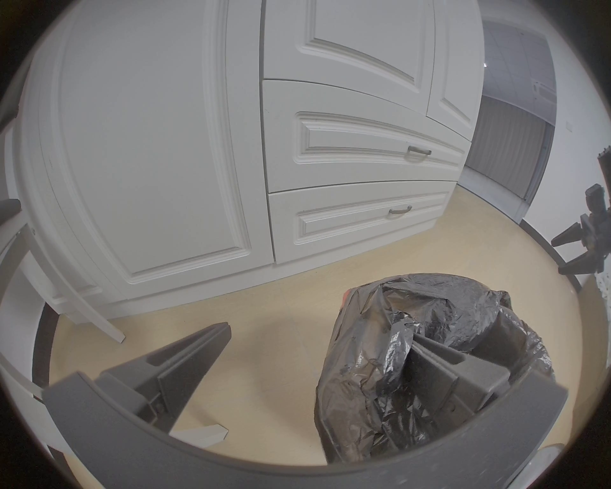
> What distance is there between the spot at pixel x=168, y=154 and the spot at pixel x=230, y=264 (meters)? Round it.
0.24 m
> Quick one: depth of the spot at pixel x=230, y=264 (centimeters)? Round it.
34 cm
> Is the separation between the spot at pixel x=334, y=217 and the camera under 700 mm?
yes
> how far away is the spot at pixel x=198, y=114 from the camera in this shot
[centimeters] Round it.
16 cm
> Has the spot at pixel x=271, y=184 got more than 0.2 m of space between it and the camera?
yes
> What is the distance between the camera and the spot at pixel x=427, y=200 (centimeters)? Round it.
51 cm
